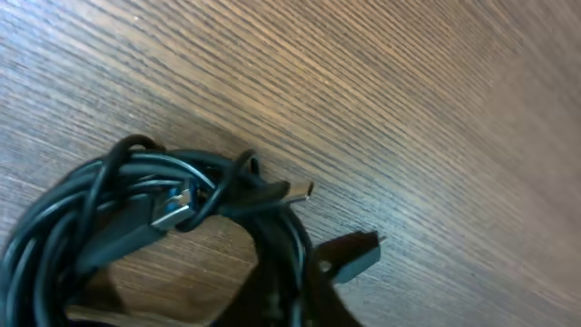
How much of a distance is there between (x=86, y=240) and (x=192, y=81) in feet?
0.21

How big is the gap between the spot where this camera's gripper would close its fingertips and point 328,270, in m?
0.04

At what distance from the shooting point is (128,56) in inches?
3.85

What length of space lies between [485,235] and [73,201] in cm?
19.7

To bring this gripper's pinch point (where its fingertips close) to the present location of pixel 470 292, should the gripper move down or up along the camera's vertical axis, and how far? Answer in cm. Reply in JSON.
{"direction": "down", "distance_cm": 4.2}

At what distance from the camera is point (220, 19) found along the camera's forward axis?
4.10 inches

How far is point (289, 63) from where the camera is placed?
0.376 ft

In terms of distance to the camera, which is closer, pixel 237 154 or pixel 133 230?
pixel 133 230

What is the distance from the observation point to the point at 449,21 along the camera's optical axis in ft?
0.44

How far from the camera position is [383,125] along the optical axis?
0.13 meters

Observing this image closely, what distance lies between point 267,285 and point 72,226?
0.07 metres

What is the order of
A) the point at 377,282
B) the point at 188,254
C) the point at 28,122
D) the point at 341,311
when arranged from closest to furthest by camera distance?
the point at 341,311, the point at 28,122, the point at 188,254, the point at 377,282

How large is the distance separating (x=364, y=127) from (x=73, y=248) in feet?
0.39

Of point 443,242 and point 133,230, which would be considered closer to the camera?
point 133,230

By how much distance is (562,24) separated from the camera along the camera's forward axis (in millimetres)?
155

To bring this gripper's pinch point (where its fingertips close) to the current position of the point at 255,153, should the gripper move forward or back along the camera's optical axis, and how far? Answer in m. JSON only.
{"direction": "forward", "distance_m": 0.022}

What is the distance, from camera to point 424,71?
0.13 metres

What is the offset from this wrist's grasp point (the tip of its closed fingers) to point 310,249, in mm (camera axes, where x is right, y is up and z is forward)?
(7, 5, 3)

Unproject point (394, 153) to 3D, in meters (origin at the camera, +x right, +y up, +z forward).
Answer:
(0.048, 0.005, 0.137)

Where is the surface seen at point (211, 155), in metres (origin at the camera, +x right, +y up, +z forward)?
(-0.029, 0.003, 0.108)

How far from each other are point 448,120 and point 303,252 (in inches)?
4.00

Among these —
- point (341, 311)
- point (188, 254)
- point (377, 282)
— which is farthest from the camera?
point (377, 282)

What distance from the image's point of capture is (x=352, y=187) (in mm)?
134

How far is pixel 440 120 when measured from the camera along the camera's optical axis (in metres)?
0.14

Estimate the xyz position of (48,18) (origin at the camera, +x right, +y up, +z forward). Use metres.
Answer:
(-0.075, 0.045, 0.090)

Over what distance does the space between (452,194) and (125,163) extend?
0.15 meters
